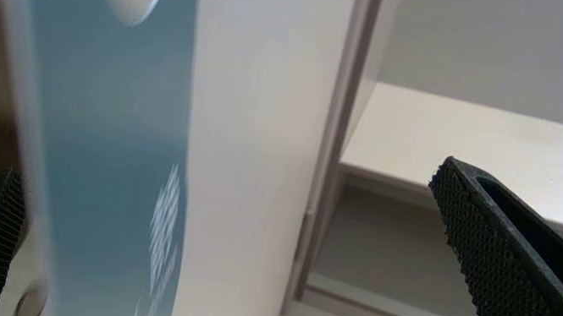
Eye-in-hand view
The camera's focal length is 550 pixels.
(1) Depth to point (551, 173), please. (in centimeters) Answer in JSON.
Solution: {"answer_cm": 129}
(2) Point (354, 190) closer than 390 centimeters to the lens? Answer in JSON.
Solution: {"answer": true}
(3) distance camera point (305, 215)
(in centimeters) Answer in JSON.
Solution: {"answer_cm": 114}
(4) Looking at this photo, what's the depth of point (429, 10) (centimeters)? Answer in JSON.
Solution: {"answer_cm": 137}
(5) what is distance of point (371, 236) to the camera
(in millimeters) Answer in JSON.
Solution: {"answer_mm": 1461}
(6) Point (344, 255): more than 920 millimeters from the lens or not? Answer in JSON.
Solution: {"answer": true}
